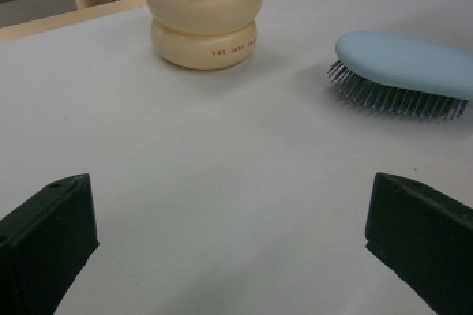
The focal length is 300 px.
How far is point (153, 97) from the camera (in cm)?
24.6
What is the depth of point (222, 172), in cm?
19.2
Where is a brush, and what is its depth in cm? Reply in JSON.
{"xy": [408, 77], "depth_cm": 21.1}
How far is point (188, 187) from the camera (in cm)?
18.3
